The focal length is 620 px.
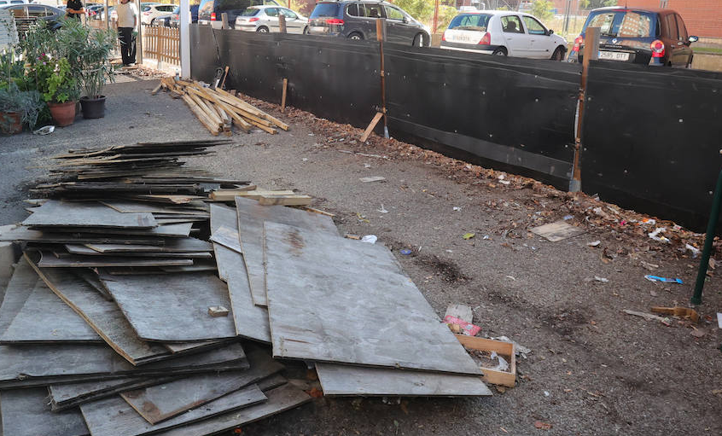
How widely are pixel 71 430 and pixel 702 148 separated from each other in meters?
5.57

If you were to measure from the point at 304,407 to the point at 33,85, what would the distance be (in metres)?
9.77

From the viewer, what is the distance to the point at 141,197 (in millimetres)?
4834

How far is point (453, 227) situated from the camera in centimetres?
631

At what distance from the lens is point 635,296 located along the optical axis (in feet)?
15.9

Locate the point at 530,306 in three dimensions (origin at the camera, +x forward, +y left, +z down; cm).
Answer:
(467, -124, 65)

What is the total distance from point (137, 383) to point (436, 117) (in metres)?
6.62

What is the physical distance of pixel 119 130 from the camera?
1069 centimetres

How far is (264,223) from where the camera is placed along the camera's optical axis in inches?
201

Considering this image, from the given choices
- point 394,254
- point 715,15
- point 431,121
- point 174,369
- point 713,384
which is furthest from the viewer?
point 715,15

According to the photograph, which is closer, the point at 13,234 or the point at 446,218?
the point at 13,234

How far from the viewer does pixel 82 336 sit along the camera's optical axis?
3.20 m

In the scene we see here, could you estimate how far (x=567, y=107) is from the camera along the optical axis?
6.96m

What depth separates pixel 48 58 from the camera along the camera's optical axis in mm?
11131

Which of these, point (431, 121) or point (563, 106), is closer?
point (563, 106)

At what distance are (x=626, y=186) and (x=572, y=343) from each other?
295cm

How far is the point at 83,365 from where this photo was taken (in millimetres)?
3019

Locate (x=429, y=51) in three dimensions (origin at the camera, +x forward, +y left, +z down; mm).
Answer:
(8868, -958, -2358)

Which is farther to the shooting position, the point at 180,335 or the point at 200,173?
the point at 200,173

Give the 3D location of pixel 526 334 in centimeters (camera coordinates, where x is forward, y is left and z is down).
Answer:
(427, -111, 78)

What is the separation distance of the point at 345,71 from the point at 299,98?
5.86 feet

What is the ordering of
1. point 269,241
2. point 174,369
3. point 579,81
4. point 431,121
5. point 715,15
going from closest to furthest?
point 174,369
point 269,241
point 579,81
point 431,121
point 715,15

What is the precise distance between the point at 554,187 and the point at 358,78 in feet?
14.4
